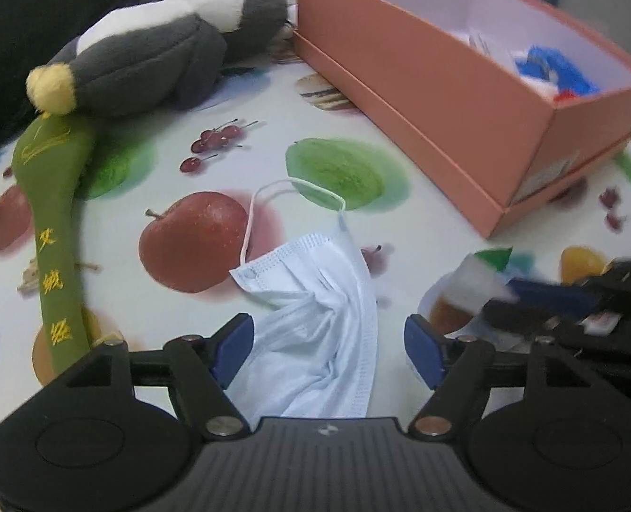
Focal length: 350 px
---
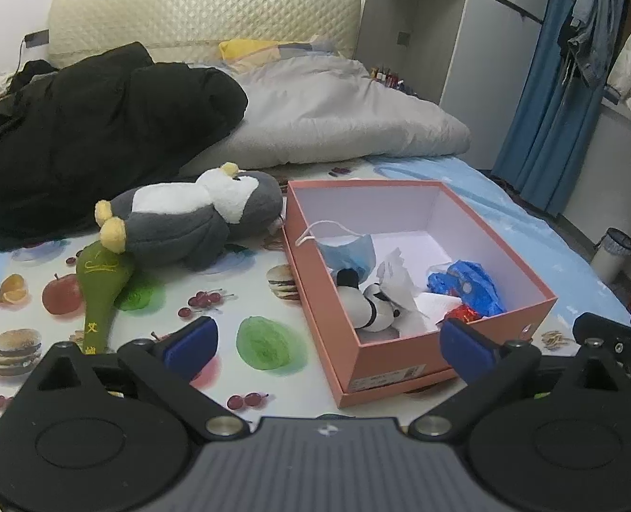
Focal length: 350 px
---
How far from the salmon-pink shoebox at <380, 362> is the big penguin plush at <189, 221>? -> Best guess: 0.337 metres.
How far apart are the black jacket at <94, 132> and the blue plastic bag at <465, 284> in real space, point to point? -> They're about 0.719 metres apart.
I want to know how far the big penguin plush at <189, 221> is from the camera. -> Looks like 0.501 metres.
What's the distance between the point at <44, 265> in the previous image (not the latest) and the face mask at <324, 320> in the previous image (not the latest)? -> Close to 0.193 metres.
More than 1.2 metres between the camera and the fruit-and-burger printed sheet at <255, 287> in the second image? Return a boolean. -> False
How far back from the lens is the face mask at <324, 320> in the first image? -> It's roughly 0.196 metres from the lens.
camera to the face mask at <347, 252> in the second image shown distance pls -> 0.424 metres, roughly.
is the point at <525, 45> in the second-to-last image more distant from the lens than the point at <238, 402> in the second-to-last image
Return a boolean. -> True
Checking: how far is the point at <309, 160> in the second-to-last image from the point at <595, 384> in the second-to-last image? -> The distance is about 0.264 metres.
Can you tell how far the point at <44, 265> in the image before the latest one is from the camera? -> 0.189 metres, roughly.
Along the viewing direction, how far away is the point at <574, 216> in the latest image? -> Its depth is about 1.981 metres.
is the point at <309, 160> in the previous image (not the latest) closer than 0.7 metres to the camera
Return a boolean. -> True
